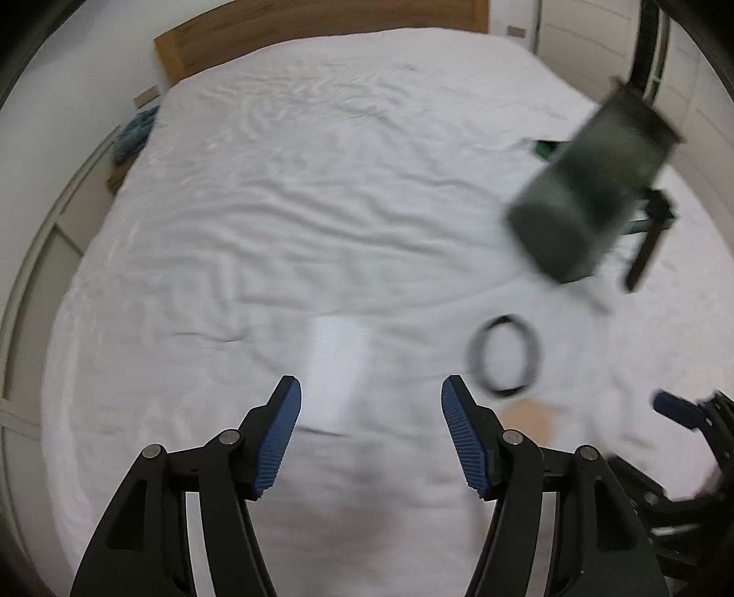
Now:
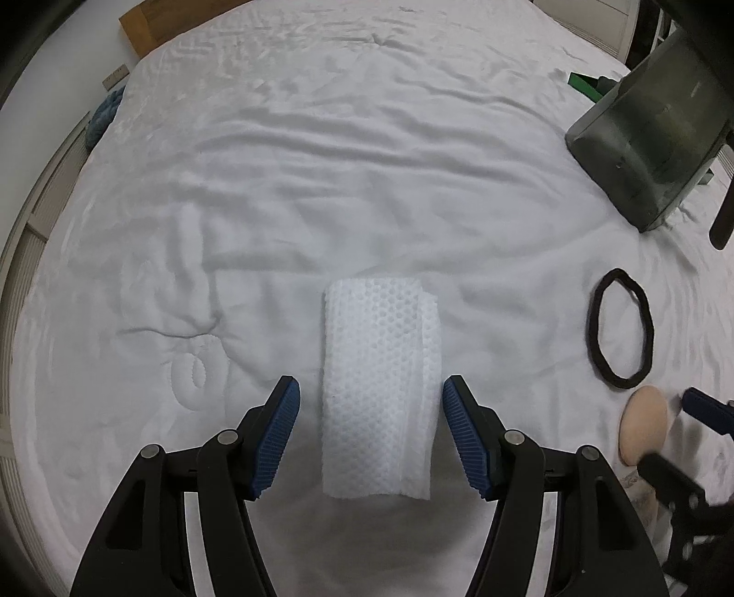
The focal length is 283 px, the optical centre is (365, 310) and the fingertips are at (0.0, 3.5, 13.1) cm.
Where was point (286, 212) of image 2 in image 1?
[289, 270]
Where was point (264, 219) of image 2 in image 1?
[276, 273]
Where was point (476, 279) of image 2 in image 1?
[396, 320]
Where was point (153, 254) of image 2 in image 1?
[200, 286]
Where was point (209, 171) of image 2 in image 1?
[240, 232]
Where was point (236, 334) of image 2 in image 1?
[256, 341]
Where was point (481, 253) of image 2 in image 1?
[403, 304]
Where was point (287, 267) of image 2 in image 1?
[288, 305]
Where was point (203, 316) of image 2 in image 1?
[237, 329]
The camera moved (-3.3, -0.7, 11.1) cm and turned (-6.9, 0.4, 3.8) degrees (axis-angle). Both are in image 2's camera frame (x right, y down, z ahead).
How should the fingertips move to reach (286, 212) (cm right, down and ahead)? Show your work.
Match in image 1: (289, 270)
Lens distortion: too large to triangulate
Depth by eye ≈ 16.9 cm
Right of the camera ≈ -5.1 cm
Down from the camera ≈ -6.3 cm
Offset = (right, down, depth) - fingertips = (-5.1, -6.3, 16.9) - (0.0, 3.5, 13.1) = (-5.1, -9.8, 3.8) cm
Would closing now pinch that exact spot? no
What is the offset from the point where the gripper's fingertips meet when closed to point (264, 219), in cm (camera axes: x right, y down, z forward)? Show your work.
Match in image 1: (276, 273)
Lens distortion: too large to triangulate
Depth by eye ≈ 16.9 cm
Right of the camera ≈ -6.6 cm
Down from the camera ≈ -5.9 cm
Offset = (right, down, depth) - fingertips = (-6.6, -5.9, 16.9) - (0.0, 3.5, 13.1) = (-6.6, -9.4, 3.8) cm
Would closing now pinch that exact spot? no
